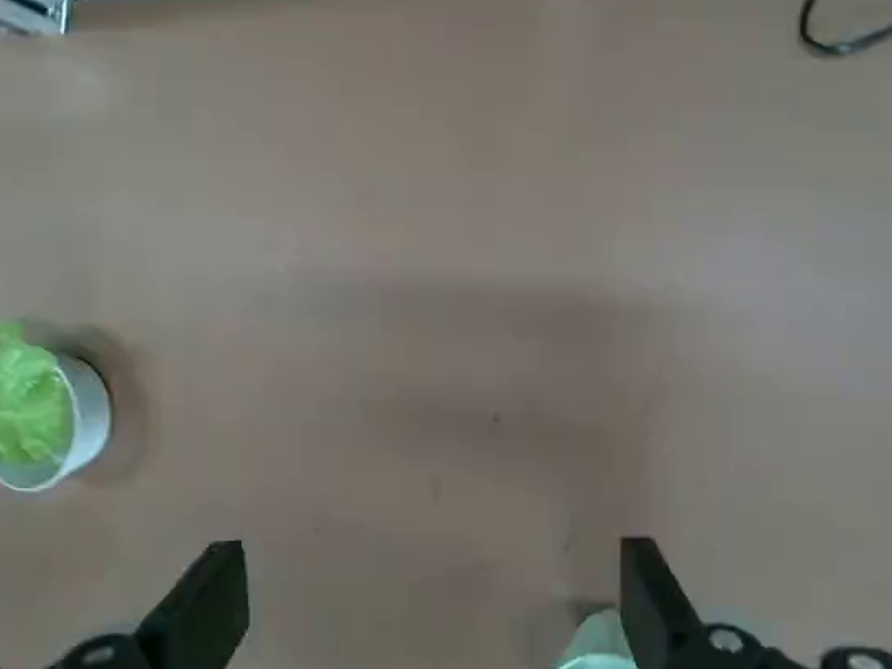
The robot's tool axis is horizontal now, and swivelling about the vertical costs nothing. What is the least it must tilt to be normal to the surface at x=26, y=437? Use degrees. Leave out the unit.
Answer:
79
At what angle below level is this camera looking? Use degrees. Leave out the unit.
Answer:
71
